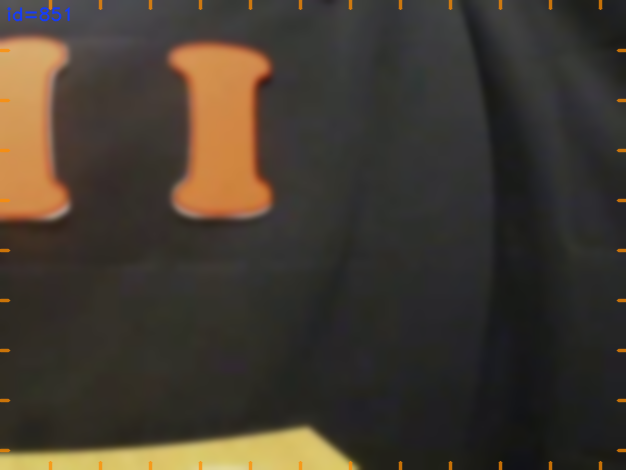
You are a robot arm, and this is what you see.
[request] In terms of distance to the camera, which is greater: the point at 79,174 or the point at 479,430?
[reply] point at 479,430
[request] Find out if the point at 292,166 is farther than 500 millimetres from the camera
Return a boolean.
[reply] true
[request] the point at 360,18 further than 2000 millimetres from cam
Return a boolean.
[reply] false
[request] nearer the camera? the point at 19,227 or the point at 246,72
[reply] point at 19,227
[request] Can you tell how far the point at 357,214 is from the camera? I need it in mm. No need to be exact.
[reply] 885
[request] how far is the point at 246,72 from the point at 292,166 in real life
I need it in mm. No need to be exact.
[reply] 185
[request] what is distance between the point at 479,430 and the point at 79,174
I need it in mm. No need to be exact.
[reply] 928
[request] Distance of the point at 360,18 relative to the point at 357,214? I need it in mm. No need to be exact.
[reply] 414
